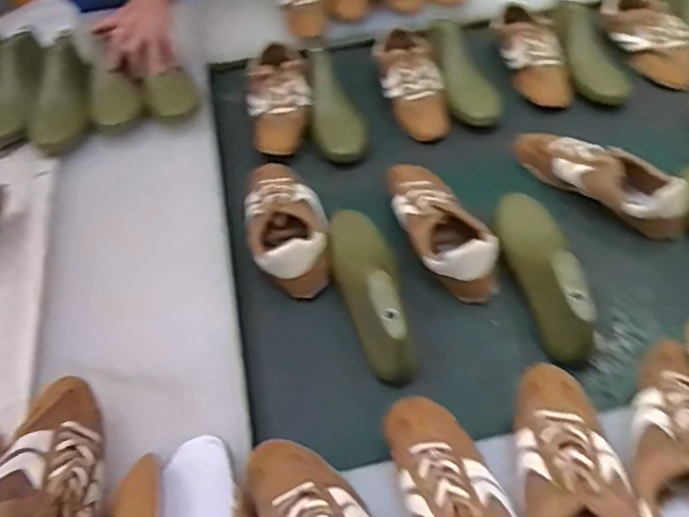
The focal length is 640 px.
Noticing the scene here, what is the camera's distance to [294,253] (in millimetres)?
795

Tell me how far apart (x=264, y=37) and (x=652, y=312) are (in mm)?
822

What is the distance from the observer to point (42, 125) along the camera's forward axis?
94.9 centimetres

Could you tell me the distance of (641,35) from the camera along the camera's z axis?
1179 millimetres

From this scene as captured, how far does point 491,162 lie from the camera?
1.041 metres

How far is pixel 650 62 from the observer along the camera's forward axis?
44.72 inches

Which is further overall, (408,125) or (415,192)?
(408,125)

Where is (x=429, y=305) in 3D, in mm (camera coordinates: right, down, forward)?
(108, 59, 808)

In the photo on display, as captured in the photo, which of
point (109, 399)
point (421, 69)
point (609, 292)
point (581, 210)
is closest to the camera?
point (109, 399)

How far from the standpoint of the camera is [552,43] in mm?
1116

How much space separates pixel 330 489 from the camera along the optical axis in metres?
0.580

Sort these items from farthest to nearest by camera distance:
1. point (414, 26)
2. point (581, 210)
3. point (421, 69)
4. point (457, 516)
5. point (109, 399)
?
point (414, 26)
point (421, 69)
point (581, 210)
point (109, 399)
point (457, 516)

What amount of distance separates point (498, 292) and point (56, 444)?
0.534 m

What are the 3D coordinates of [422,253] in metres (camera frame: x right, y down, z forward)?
(0.102, -0.007, 0.833)

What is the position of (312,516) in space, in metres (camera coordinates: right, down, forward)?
(-0.028, 0.226, 0.557)

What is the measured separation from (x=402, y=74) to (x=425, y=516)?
75.3 cm

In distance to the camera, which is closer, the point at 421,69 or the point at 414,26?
the point at 421,69

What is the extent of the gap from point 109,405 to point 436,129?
0.655 metres

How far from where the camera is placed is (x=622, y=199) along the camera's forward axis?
0.873 m

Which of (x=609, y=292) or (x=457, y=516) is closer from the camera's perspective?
(x=457, y=516)

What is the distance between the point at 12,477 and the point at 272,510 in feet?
0.736

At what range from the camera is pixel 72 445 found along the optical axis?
58.9cm

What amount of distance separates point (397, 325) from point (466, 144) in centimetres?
46.1
